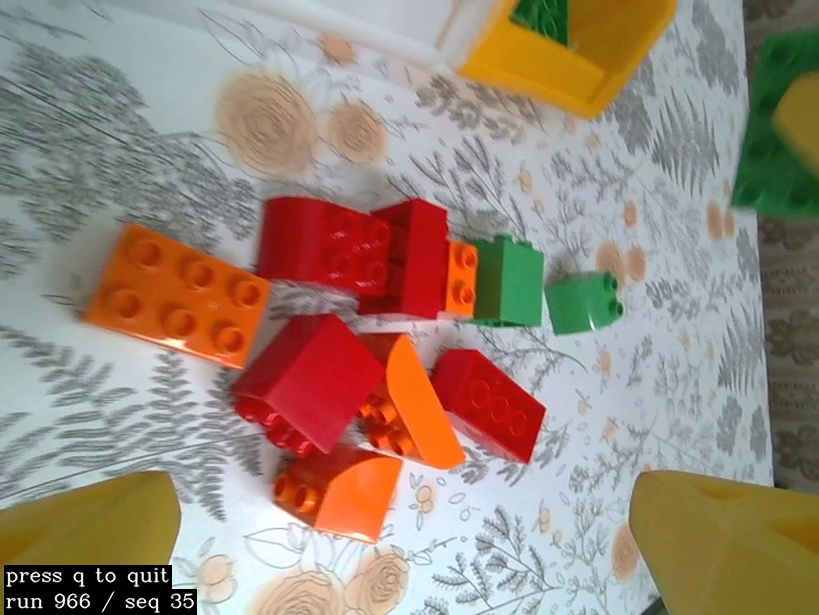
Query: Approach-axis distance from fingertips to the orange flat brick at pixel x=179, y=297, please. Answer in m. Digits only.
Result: 0.069
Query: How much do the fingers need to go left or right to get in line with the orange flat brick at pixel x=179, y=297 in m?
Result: left by 0.074
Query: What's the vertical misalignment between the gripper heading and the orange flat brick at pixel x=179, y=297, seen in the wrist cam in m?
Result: up by 0.008
